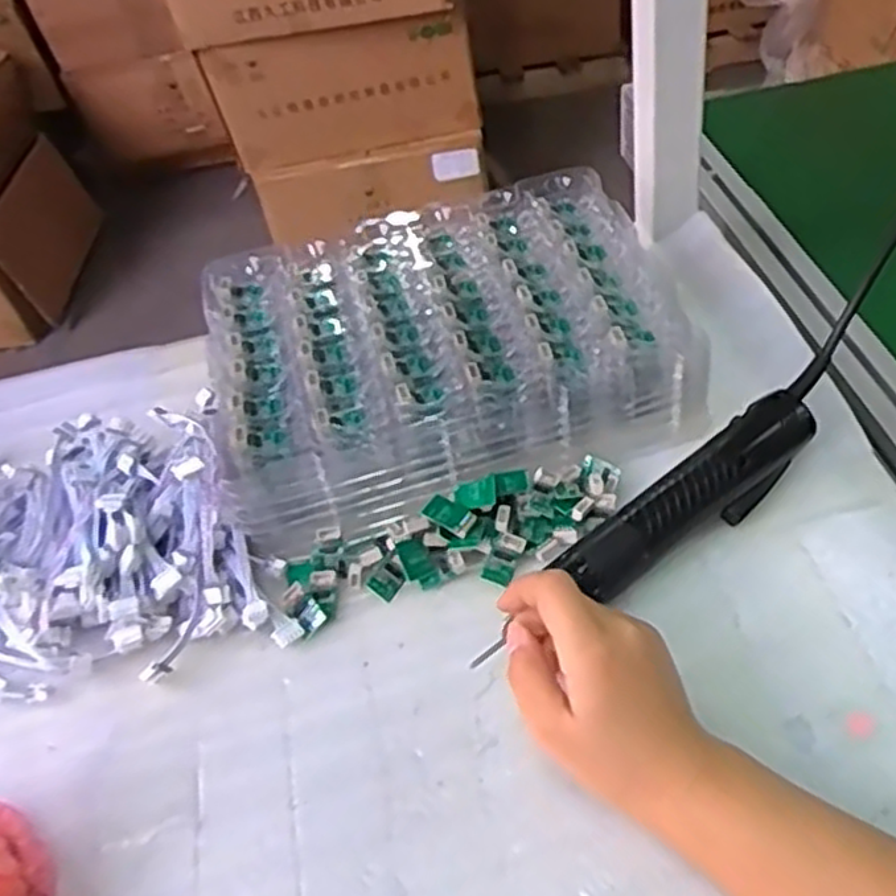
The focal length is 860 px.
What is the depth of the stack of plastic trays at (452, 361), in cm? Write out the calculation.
Edges: (211, 424), (669, 283)
Physical size across the line of sight ~ 30.9 cm
Size in the image = sqrt((669 - 211)**2 + (424 - 283)**2) = 479 px
Depth = focal length * physical size / size in the image = 860 * 30.9 / 479 = 55.5 cm
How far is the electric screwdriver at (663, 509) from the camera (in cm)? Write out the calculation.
Edges: (576, 587), (805, 404)
Physical size across the line of sight ~ 15.8 cm
Size in the image = sqrt((805 - 576)**2 + (587 - 404)**2) = 293 px
Depth = focal length * physical size / size in the image = 860 * 15.8 / 293 = 46.4 cm
